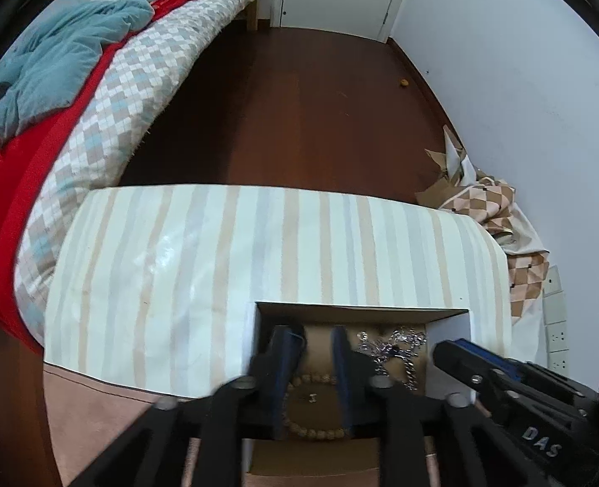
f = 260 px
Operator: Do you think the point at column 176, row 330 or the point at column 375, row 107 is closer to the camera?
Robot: The nearer one is the point at column 176, row 330.
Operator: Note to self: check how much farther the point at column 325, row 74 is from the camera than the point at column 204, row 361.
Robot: By about 97.7 cm.
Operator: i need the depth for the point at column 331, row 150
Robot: Looks like 92.4 cm.
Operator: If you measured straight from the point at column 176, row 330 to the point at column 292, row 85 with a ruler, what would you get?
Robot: Estimated: 122.8 cm.
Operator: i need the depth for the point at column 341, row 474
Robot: Around 11.6 cm.
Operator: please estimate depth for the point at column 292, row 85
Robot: Depth: 109.0 cm.
